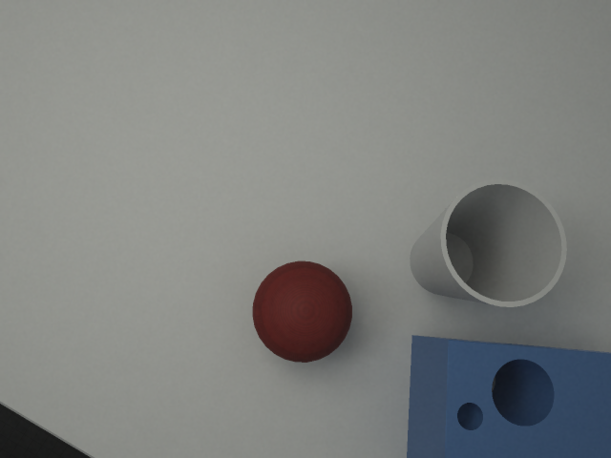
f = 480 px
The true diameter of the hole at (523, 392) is 0.038 metres.
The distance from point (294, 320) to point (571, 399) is 0.169 metres.
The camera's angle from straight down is 11°.
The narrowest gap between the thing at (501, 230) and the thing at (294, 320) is 0.053 metres.
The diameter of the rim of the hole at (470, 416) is 0.015 metres.
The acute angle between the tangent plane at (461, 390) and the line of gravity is 90°.
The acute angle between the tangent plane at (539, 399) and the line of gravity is 0°.
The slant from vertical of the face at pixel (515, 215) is 6°.
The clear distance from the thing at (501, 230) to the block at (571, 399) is 0.023 metres.
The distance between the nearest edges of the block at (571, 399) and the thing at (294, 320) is 0.052 metres.
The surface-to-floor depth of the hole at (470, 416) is 0.021 metres.
